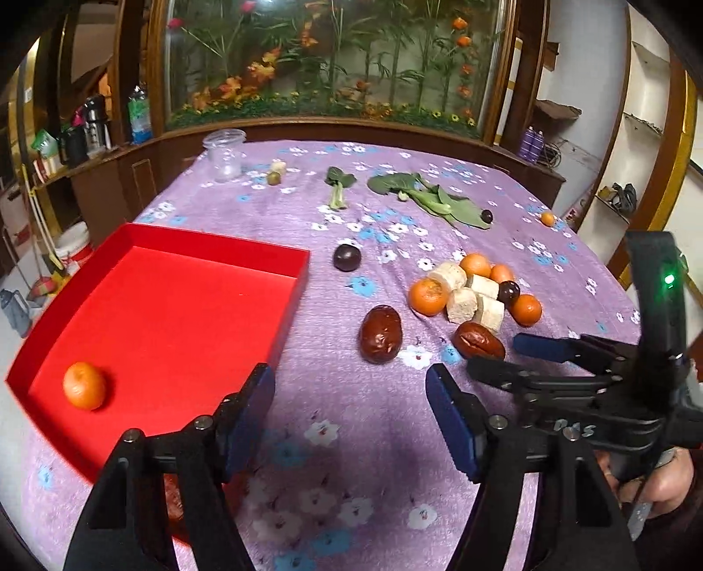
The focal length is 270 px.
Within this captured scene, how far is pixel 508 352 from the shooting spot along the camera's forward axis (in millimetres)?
213

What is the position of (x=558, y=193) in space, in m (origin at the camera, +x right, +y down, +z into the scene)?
(1.390, -0.686, 1.314)

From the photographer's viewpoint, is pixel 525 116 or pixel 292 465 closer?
pixel 292 465

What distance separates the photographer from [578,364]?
15.1cm

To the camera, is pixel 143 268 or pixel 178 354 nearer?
pixel 178 354

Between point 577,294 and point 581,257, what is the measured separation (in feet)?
0.53

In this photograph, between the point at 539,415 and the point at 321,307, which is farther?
the point at 321,307

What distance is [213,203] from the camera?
0.36 metres

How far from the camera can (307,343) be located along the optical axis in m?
0.20

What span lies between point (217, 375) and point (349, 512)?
0.418 feet

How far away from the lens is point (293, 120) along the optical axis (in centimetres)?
105.0

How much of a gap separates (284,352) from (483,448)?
0.16m

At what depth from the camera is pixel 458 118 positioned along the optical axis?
1181mm

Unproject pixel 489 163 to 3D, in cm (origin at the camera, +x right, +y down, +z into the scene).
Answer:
(81.8, -78.1, 130.3)

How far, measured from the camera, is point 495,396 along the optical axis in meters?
0.18

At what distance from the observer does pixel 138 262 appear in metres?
0.23

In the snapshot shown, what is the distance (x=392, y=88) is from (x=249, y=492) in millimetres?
1543
